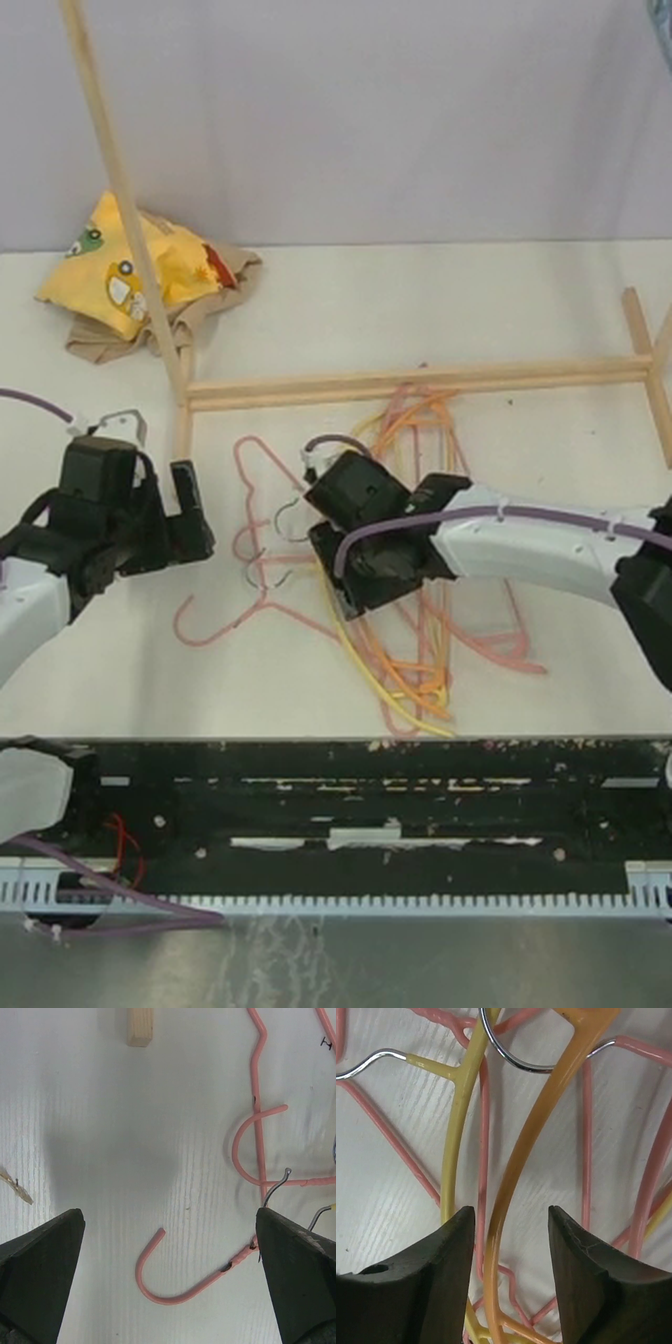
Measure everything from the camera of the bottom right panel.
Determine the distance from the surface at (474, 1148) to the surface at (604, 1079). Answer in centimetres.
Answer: 7.2 centimetres
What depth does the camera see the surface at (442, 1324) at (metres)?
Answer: 0.078 metres
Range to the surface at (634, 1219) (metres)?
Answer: 0.163 metres
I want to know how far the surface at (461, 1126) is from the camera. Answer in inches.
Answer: 5.2 inches
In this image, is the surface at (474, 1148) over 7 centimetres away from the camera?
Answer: Yes
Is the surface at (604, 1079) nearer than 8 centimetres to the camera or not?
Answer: No
